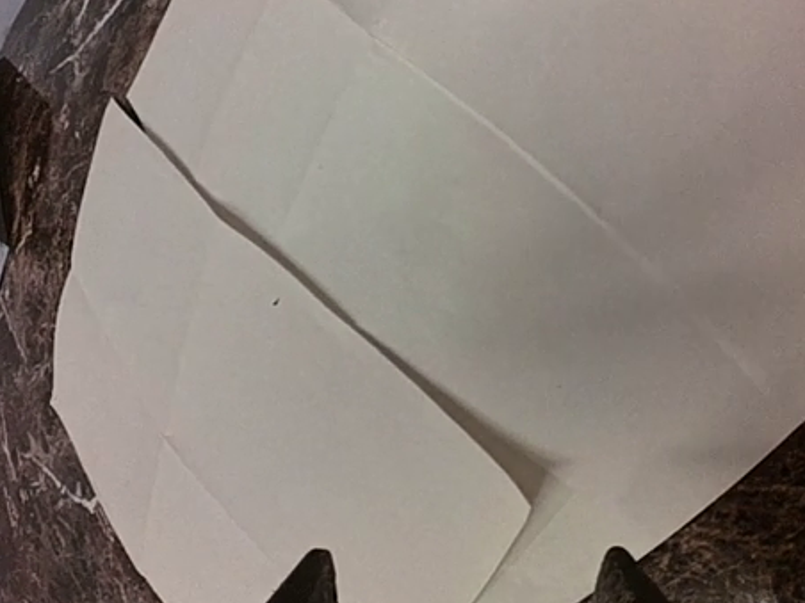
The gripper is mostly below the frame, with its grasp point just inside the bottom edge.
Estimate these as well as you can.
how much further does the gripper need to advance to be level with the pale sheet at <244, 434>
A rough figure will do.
3 in
